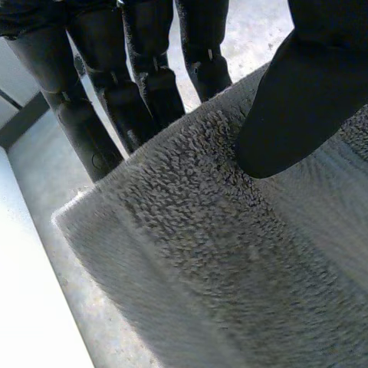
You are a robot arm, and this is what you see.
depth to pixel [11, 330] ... 1.16 m
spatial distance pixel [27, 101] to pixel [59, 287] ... 1.31 m
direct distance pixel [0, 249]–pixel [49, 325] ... 0.43 m
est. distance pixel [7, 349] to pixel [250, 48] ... 1.56 m
